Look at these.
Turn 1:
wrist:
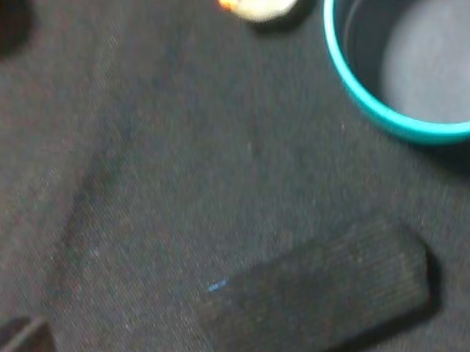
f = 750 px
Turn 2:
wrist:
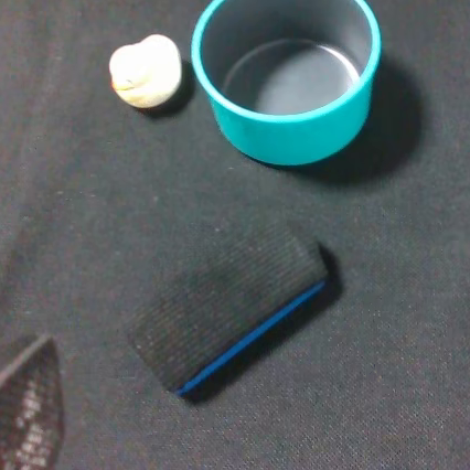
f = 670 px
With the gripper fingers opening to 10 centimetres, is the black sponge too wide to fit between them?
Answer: no
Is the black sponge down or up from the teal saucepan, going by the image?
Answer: down
